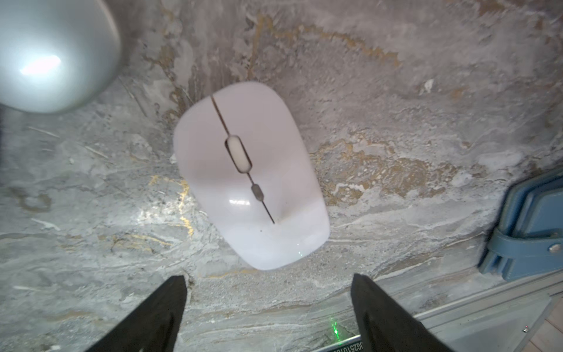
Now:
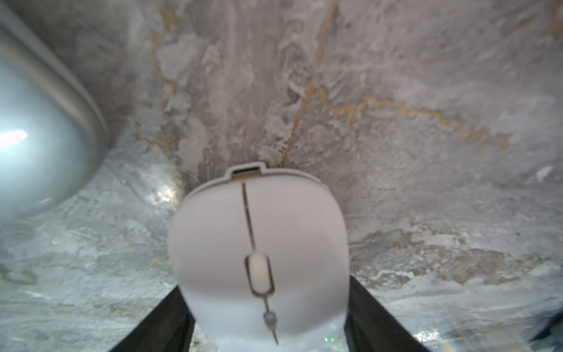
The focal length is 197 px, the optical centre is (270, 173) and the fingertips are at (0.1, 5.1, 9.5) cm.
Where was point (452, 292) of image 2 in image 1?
[398, 206]
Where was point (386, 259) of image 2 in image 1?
[338, 171]
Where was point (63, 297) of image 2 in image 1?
[72, 226]
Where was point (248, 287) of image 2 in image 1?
[233, 166]
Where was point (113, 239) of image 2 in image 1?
[121, 155]
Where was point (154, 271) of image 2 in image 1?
[154, 190]
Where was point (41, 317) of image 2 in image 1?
[48, 255]
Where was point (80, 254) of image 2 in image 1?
[92, 173]
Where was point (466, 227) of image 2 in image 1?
[390, 136]
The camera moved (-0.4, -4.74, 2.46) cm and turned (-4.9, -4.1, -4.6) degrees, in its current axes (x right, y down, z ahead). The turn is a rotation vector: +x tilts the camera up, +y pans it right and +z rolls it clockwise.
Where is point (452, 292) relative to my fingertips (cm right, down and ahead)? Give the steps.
In image 1: (398, 206)
Lens distortion: small
Without the rotation = (398, 206) rotated by (4.9, 4.1, 4.6) degrees = (415, 201)
Parallax in y = 201 - 292 = -91 px
Pixels from centre = 201 - 173 = 28 px
Depth = (focal length * move down - pixels from centre * move ahead) / parallax = (197 * (-4.74) - 28 * 2.46) / (-91) = (-933.78 - 68.88) / (-91) = -1002.66 / (-91) = 11.0 cm
Right of the camera ~ 10.2 cm
Down from the camera ~ 6.2 cm
Offset = (right, down, depth) - fingertips = (10.2, 6.2, 11.0) - (0.1, 5.1, 9.5) = (10.1, 1.1, 1.5) cm
Would the fingertips close on that exact spot? no
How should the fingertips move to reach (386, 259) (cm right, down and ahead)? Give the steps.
In image 1: (338, 171)
Lens distortion: small
Without the rotation = (338, 171) rotated by (4.9, 4.1, 4.6) degrees = (355, 160)
Parallax in y = 160 - 259 = -99 px
Pixels from centre = 160 - 173 = -13 px
Depth = (focal length * move down - pixels from centre * move ahead) / parallax = (197 * (-4.74) - (-13) * 2.46) / (-99) = (-933.78 - (-31.98)) / (-99) = -901.8 / (-99) = 9.1 cm
Right of the camera ~ 5.4 cm
Down from the camera ~ 3.7 cm
Offset = (right, down, depth) - fingertips = (5.4, 3.7, 9.1) - (0.1, 5.1, 9.5) = (5.3, -1.4, -0.4) cm
Would the fingertips close on that exact spot? no
